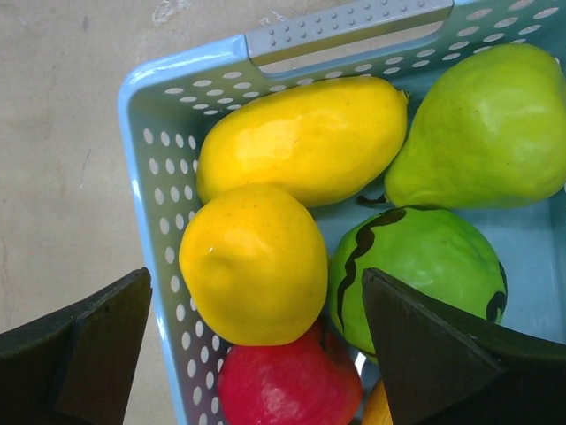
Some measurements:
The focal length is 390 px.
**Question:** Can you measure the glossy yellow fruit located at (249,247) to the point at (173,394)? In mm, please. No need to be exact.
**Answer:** 85

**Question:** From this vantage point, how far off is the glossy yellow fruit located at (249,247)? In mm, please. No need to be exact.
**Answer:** 159

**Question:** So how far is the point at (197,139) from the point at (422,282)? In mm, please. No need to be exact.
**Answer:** 152

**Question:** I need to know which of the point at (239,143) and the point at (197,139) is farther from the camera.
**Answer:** point at (197,139)

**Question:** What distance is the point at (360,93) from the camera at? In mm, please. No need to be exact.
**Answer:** 184

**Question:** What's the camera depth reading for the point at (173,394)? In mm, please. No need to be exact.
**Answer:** 180

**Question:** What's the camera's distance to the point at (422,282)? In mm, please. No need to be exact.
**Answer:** 160

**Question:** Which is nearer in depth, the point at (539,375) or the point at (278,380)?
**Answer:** point at (539,375)

